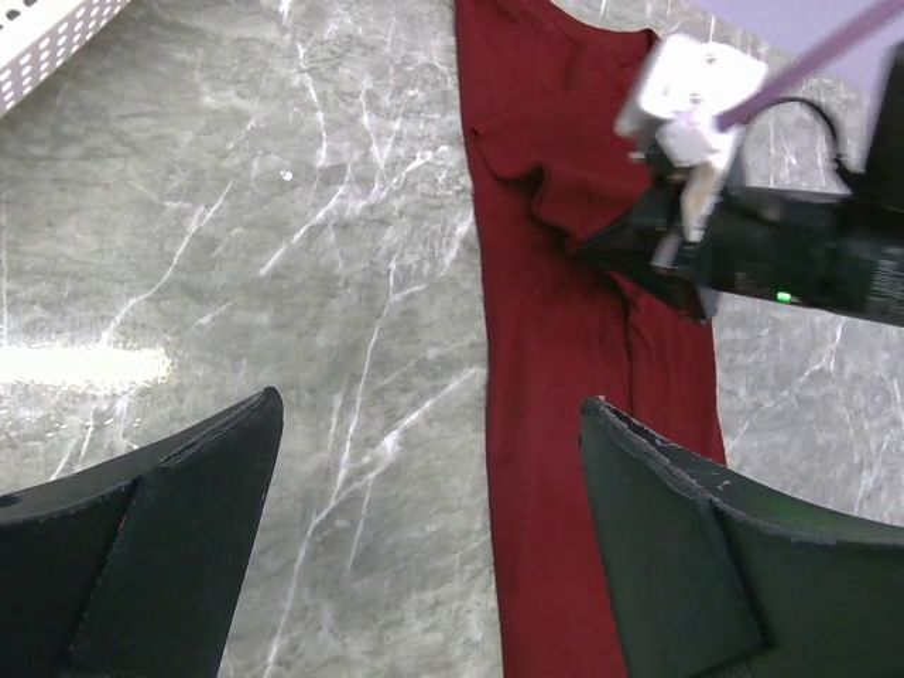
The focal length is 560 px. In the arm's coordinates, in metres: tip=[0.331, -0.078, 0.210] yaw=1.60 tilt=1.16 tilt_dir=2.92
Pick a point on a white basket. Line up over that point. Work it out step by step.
White basket: at (43, 31)
Spot straight below the gripper: (275, 435)
Error right in the picture ≈ -0.121 m
Error up in the picture ≈ 0.151 m
Picture right, in the arm's axes = (cos(yaw), sin(yaw)) = (cos(1.60), sin(1.60)) = (-0.029, 1.000)
Picture up, in the arm's axes = (-sin(yaw), cos(yaw)) = (-1.000, -0.029)
Move = error right × picture right + error up × picture up = -0.121 × (-0.029, 1.000) + 0.151 × (-1.000, -0.029) = (-0.147, -0.125) m
New position = tip + move = (0.331, -0.078) + (-0.147, -0.125) = (0.184, -0.203) m
Length of the move = √((-0.147)² + (-0.125)²) = 0.193 m
Lined up already (within 0.02 m)? 0.193 ≥ 0.02, so no
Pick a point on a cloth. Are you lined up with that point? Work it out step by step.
Cloth: at (575, 332)
Spot straight below the gripper: (275, 435)
Error right in the picture ≈ 0.219 m
Error up in the picture ≈ 0.086 m
Picture right, in the arm's axes = (cos(yaw), sin(yaw)) = (cos(1.60), sin(1.60)) = (-0.029, 1.000)
Picture up, in the arm's axes = (-sin(yaw), cos(yaw)) = (-1.000, -0.029)
Move = error right × picture right + error up × picture up = 0.219 × (-0.029, 1.000) + 0.086 × (-1.000, -0.029) = (-0.092, 0.217) m
New position = tip + move = (0.331, -0.078) + (-0.092, 0.217) = (0.239, 0.139) m
Length of the move = √((-0.092)² + 0.217²) = 0.236 m
Lined up (within 0.02 m)? 0.236 ≥ 0.02, so no
